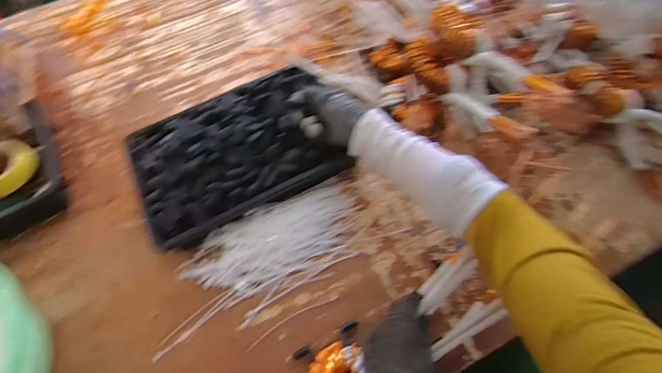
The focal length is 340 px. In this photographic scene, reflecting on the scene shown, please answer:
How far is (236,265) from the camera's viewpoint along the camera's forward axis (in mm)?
519

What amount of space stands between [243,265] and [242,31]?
0.58 meters

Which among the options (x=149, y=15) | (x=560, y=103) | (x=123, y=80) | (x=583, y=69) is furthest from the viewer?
(x=149, y=15)

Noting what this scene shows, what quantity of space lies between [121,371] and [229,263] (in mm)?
200

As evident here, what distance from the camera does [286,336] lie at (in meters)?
0.49

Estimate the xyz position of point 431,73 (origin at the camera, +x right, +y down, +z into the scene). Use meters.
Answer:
(0.164, -0.185, 0.557)

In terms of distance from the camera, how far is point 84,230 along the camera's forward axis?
585mm

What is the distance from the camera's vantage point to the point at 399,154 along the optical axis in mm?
429

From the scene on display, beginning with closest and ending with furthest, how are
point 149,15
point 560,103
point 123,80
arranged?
point 560,103
point 123,80
point 149,15

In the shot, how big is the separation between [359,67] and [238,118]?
0.957 feet

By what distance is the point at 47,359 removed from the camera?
46.7cm

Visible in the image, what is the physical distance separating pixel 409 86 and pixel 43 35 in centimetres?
89.1

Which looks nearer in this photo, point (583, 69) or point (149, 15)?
point (583, 69)

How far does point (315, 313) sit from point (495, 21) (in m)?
0.54

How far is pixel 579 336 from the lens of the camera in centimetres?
25.1

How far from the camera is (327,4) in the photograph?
0.83 m

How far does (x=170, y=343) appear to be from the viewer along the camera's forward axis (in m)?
0.49

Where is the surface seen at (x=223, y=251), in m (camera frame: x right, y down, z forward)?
(-0.168, 0.101, 0.531)

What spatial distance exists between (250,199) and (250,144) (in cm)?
9.6

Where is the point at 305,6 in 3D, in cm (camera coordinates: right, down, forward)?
(-6.1, -44.2, 83.4)

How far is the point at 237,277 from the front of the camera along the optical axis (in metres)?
0.52

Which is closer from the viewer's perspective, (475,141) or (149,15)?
(475,141)

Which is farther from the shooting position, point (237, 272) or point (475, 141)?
point (475, 141)
